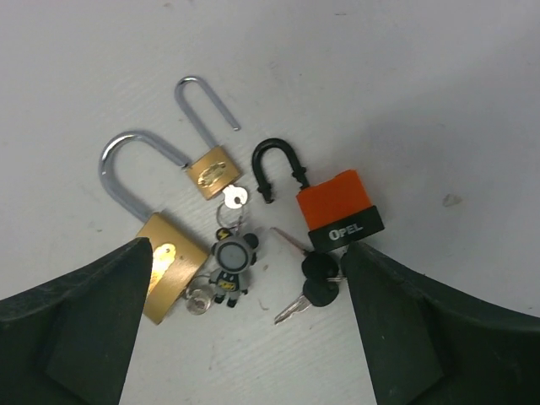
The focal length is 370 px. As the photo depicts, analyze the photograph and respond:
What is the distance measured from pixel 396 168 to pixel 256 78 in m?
0.11

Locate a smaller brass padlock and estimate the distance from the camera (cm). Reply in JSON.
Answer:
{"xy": [211, 171], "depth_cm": 25.1}

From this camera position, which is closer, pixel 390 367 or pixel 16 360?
pixel 16 360

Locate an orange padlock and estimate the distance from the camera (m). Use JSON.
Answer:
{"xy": [340, 212], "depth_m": 0.231}

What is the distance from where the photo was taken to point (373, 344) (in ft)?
0.39

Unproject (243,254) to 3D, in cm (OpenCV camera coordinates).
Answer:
(-1.8, 3.5, 24.5)

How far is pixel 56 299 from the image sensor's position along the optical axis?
0.08m

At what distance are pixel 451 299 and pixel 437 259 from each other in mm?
174

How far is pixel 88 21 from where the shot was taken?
264mm

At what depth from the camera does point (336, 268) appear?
0.25 meters

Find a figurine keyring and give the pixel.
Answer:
[232, 257]

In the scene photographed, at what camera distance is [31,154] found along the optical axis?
28.0 cm

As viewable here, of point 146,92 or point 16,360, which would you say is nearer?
point 16,360

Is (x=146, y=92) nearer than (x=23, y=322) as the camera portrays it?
No

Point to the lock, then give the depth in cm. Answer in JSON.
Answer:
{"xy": [173, 257], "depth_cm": 25.5}

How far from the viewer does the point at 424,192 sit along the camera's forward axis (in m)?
0.24

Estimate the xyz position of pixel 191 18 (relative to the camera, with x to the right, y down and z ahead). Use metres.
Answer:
(-0.055, -0.129, 0.253)

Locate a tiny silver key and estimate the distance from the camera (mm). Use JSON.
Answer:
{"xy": [235, 197], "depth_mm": 257}

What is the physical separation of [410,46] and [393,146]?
64 mm

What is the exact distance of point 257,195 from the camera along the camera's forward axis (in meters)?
0.26

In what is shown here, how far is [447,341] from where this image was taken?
74 mm

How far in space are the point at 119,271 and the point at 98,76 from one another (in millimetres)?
209
